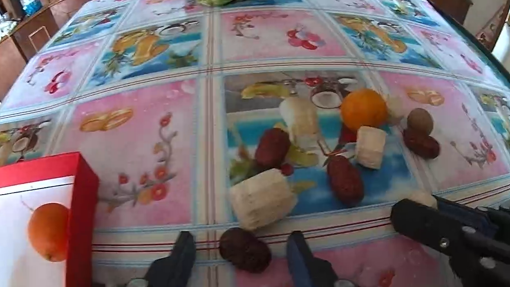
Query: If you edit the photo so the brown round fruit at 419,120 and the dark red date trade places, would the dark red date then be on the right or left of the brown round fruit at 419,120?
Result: right
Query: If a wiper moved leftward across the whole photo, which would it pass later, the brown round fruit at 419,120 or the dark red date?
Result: the dark red date
